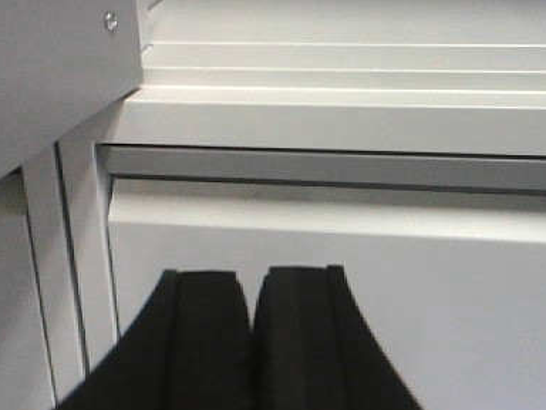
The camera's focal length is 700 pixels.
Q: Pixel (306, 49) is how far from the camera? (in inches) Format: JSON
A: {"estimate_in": 15.8}
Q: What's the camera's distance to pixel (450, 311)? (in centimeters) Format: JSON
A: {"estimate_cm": 36.8}
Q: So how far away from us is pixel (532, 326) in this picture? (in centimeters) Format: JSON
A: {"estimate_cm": 36.5}
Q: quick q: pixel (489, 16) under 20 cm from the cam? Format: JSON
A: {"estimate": false}
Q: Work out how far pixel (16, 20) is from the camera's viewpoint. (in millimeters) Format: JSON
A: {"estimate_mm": 242}
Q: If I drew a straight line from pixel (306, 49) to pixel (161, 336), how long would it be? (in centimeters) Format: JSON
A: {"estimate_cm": 32.6}
